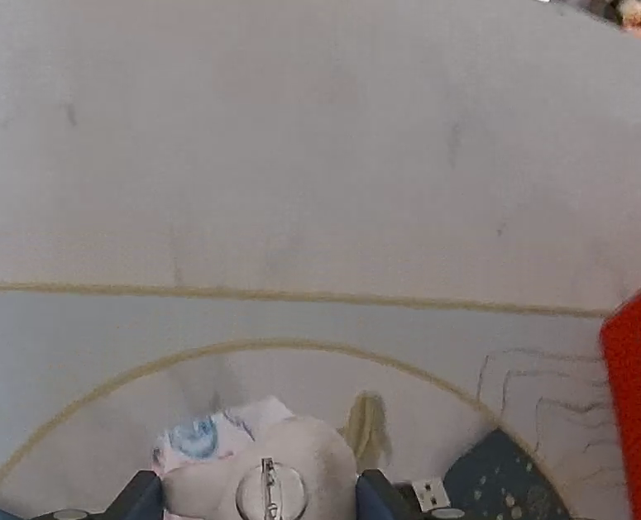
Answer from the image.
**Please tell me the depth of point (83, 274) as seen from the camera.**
~226 millimeters

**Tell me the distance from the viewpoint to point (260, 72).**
~312 millimeters

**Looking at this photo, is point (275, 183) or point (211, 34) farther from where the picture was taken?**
point (211, 34)

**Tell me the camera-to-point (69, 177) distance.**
~250 millimeters

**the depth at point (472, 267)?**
~273 millimeters

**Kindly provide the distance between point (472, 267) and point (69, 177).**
~181 millimeters

